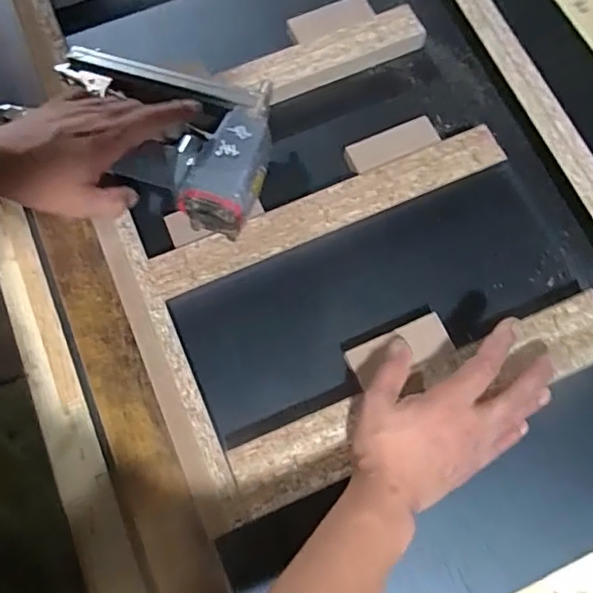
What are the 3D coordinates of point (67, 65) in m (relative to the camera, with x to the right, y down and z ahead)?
(-0.200, -0.202, 0.464)

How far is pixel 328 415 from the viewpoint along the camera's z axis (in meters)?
0.396

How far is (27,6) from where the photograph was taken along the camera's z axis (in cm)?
52.4

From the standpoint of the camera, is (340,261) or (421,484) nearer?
(421,484)

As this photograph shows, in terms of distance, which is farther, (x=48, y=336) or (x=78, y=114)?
(x=48, y=336)

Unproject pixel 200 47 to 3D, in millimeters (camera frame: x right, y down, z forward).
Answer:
(-103, -266, 569)

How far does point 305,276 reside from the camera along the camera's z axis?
440 mm

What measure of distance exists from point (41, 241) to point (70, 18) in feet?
0.804

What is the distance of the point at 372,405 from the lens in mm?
366

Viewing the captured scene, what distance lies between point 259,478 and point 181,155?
25.5 centimetres

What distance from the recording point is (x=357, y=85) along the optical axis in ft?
1.688

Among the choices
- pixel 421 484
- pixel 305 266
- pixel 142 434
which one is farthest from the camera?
pixel 305 266

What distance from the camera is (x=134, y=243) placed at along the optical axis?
0.440 m

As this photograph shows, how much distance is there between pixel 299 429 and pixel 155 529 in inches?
4.87

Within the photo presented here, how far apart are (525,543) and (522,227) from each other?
0.251 meters

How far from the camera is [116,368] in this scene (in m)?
0.414

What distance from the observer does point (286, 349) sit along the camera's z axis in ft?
1.411

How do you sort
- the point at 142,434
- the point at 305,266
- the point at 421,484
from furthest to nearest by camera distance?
the point at 305,266
the point at 142,434
the point at 421,484

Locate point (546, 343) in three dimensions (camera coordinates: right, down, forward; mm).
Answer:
(193, 36, 410)

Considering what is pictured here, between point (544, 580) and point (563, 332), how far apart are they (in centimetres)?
18.2

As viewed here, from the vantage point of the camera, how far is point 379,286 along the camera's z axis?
17.38 inches

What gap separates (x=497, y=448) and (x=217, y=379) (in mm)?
217

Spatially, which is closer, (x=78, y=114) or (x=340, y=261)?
(x=78, y=114)
